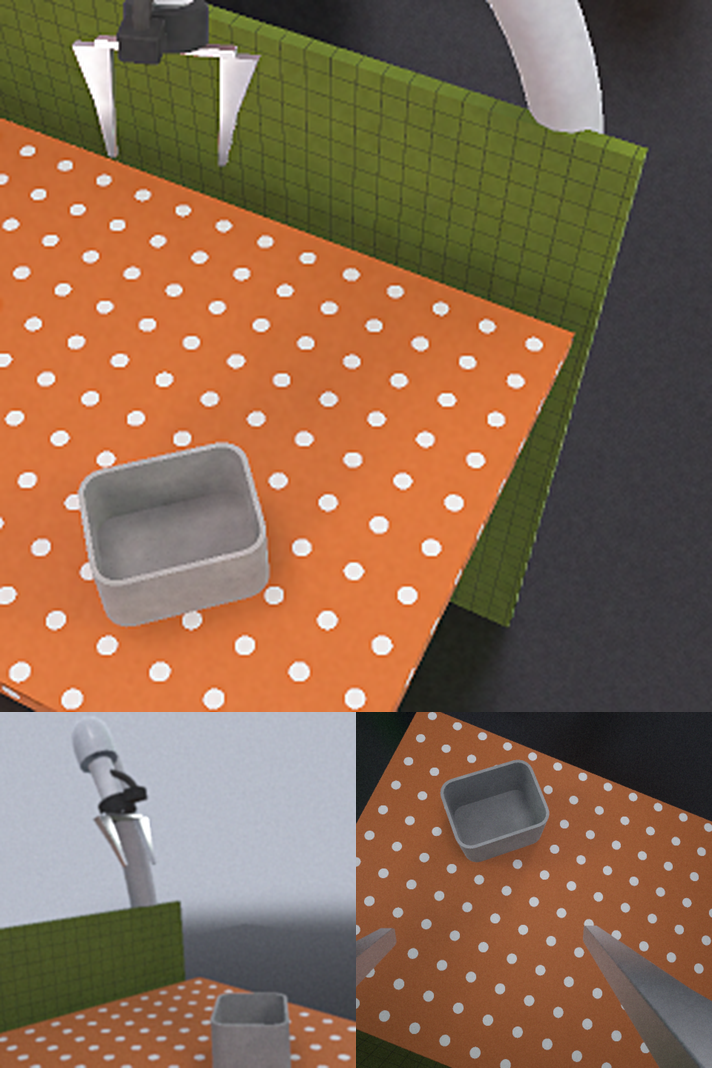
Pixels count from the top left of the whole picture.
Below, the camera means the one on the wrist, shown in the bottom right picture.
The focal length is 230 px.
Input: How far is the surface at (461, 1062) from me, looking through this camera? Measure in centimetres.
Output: 39.3
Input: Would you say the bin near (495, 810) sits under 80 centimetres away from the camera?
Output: yes
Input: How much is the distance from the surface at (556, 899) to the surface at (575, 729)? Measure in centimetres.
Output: 156.6
